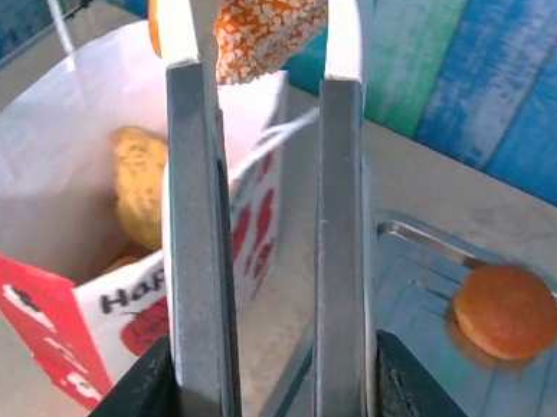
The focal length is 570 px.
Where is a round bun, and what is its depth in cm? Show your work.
Location: (505, 309)
Edge pixels: (484, 349), (533, 275)
Size in the image = sqrt((533 - 484)**2 + (349 - 275)**2) = 89 px
Real size ~ 8.8 cm
Distance from the camera = focal length * real size / size in the image = 570 * 8.8 / 89 = 56.4 cm
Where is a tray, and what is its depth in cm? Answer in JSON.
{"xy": [534, 407], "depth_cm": 50.8}
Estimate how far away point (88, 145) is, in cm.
43.3
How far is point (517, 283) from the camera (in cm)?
53.5
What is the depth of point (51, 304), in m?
0.30
